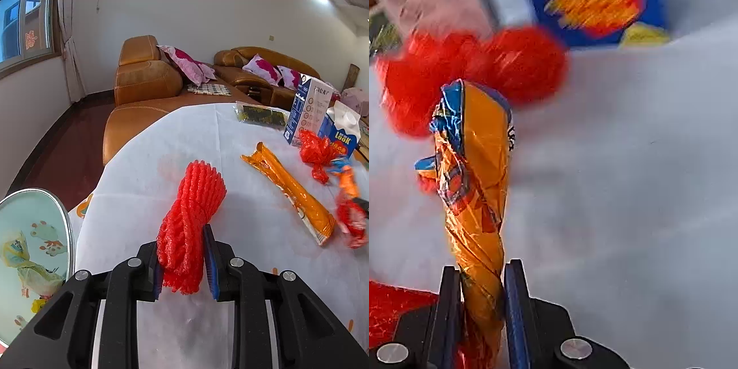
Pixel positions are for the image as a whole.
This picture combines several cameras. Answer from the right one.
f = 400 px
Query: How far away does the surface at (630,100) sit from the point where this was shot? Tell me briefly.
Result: Roughly 18.2 cm.
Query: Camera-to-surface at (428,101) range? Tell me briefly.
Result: Depth: 16.6 cm.
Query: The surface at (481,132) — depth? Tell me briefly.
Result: Roughly 11.3 cm from the viewpoint.
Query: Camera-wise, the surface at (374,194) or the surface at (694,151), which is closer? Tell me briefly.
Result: Pretty sure it's the surface at (694,151).
